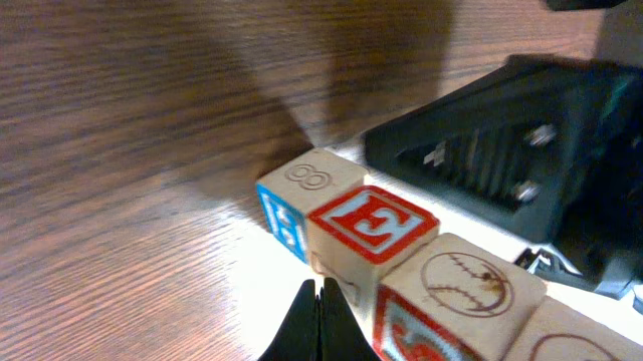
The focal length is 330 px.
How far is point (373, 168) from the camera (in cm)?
14.0
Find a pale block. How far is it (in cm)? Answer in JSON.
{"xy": [369, 229], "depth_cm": 9.3}
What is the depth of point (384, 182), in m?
0.162
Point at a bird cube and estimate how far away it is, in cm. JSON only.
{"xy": [458, 299], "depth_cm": 7.6}
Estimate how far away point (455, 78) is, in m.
0.193
